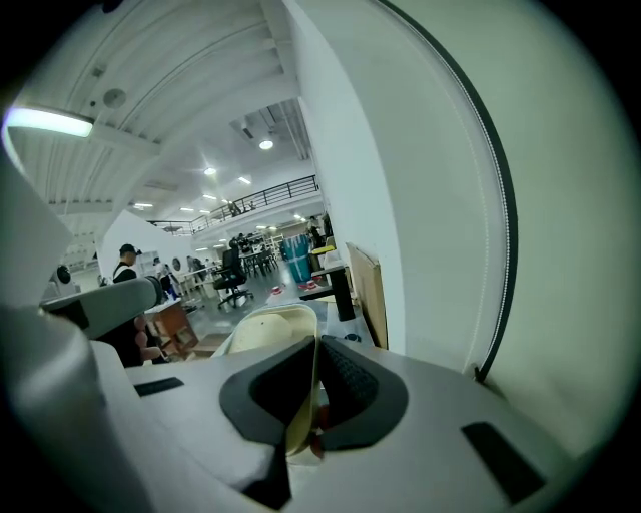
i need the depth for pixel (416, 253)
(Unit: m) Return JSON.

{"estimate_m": 0.187}

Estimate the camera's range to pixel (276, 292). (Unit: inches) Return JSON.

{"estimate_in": 53.8}

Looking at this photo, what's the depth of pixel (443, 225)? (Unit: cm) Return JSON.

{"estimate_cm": 17.7}

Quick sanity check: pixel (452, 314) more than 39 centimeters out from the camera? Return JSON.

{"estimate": false}

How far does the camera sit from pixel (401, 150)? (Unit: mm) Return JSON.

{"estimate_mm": 162}

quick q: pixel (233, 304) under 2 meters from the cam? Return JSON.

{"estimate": false}

